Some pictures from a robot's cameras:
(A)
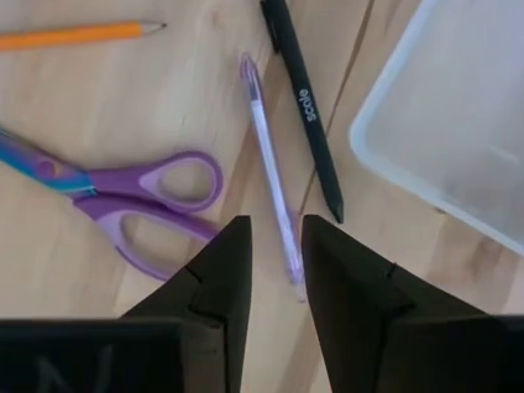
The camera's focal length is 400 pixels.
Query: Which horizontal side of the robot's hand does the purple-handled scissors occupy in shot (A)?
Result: Left.
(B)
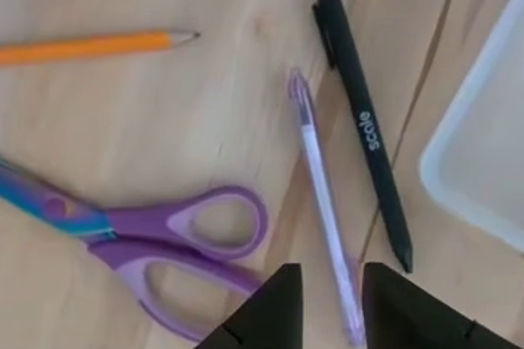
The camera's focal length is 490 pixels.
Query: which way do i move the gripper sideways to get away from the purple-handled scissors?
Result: Right.
